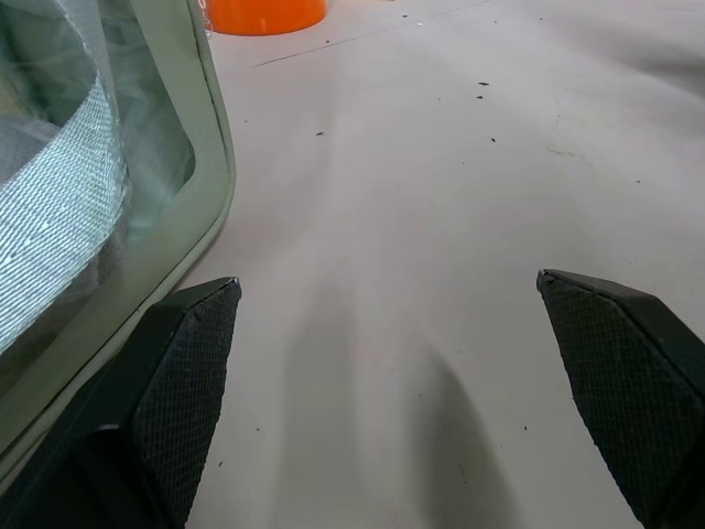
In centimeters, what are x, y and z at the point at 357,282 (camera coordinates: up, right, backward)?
(-0.6, 0.1, -15.9)

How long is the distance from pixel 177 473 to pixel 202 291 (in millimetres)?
36

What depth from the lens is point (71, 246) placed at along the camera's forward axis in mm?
94

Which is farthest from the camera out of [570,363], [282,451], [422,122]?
[422,122]

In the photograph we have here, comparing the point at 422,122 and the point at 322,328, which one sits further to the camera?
the point at 422,122

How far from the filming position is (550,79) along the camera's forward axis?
0.283 metres

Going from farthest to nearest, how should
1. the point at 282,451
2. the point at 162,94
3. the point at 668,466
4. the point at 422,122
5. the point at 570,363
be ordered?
the point at 422,122
the point at 162,94
the point at 282,451
the point at 570,363
the point at 668,466

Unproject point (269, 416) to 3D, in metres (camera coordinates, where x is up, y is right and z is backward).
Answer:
(-0.043, -0.024, -0.123)

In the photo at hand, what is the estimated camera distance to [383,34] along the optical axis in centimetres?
34.8

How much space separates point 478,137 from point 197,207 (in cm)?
15.0

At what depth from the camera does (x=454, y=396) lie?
0.417ft

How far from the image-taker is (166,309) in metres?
0.077

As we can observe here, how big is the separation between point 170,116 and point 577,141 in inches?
7.80

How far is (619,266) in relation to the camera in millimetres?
164

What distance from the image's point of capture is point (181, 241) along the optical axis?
154 millimetres

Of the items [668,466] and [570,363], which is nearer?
[668,466]

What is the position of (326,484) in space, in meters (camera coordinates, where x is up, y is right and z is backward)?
(-0.056, -0.007, -0.110)

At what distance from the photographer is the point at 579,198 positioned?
0.194 meters

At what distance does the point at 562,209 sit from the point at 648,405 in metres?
0.138

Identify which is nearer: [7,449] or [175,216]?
[7,449]

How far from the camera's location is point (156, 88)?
141 millimetres

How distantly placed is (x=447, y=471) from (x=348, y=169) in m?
0.143

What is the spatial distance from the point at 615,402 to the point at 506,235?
11.0 centimetres
